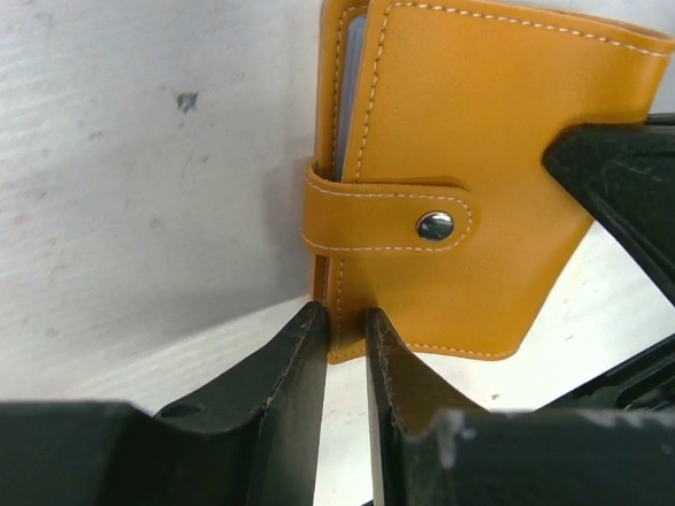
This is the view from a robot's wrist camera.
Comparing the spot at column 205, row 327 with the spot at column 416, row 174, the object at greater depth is the spot at column 205, row 327.
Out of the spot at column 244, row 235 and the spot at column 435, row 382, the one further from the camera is the spot at column 244, row 235.
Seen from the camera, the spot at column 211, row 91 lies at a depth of eleven centimetres.
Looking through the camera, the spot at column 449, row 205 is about thirteen centimetres away.
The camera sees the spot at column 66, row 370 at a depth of fourteen centimetres.
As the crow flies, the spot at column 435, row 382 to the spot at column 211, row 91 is eight centimetres.
